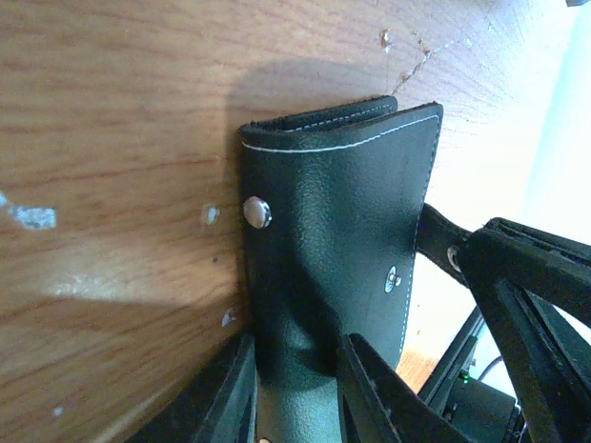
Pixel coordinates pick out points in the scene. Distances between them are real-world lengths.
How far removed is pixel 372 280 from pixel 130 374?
6.5cm

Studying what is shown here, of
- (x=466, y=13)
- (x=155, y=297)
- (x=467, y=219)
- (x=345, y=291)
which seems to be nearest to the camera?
(x=155, y=297)

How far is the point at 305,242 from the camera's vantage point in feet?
0.251

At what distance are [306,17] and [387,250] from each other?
0.212ft

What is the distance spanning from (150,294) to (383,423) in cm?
4.6

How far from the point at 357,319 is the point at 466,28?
147 mm

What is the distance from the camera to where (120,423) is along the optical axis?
0.071m

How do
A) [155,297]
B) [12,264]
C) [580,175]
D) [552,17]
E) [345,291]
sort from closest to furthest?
[12,264] < [155,297] < [345,291] < [552,17] < [580,175]

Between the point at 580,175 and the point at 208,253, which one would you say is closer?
the point at 208,253

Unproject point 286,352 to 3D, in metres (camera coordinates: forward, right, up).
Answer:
(0.087, -0.002, -0.031)

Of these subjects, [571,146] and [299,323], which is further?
[571,146]

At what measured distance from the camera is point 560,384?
10.3cm

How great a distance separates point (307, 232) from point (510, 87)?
28.2 cm

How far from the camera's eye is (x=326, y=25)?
0.090 metres

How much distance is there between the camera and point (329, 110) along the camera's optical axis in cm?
9.2

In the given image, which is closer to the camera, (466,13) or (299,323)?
(299,323)

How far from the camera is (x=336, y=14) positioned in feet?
0.301

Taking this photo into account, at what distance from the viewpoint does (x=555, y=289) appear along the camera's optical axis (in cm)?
9.2

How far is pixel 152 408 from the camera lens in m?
0.077

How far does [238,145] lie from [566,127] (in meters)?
0.661

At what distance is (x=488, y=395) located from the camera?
39.6cm

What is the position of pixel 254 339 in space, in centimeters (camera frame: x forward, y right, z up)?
(9.0, -1.0, -2.9)

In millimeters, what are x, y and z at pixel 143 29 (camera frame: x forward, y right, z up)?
(55, -23, 29)
